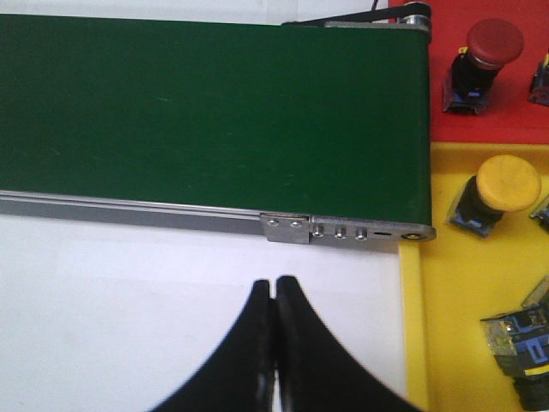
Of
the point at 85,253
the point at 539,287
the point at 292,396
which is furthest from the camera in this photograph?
the point at 85,253

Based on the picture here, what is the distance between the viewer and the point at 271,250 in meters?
0.341

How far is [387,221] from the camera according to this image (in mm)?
269

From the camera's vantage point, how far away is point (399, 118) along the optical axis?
0.960ft

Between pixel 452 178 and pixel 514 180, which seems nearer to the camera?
pixel 514 180

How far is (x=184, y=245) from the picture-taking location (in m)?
0.346

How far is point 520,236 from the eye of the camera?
12.94 inches

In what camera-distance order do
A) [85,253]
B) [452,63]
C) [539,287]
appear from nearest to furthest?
[539,287]
[85,253]
[452,63]

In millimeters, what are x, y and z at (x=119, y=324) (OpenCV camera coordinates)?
(-117, 99, 328)

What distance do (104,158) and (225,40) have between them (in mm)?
125

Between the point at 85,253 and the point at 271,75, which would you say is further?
the point at 85,253

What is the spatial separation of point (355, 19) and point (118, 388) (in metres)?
0.332

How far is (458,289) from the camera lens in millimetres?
319

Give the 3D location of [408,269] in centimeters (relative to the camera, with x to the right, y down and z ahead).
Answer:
(9.6, 5.2, 29.8)

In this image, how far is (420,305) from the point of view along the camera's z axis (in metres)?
0.291

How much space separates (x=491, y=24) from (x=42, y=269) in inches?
15.33

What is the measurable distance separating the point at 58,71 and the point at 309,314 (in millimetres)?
309

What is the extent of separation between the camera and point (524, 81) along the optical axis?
0.372 meters

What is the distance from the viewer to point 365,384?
0.219 ft

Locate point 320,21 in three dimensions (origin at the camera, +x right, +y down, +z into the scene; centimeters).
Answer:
(3.9, -14.1, 34.4)

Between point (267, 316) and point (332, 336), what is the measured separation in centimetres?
1.5

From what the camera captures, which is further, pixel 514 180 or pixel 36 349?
pixel 36 349

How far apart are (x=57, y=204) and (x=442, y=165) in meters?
0.292
